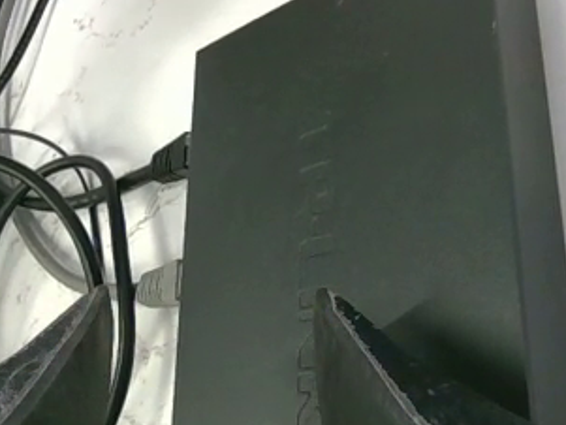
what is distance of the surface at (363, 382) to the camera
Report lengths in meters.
About 0.101 meters.

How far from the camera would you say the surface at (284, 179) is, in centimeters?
19.1 centimeters from the camera.

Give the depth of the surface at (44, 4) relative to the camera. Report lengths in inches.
I'd estimate 14.9 inches.

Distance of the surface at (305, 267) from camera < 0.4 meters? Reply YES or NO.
YES.

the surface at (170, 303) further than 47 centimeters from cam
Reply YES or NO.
NO.

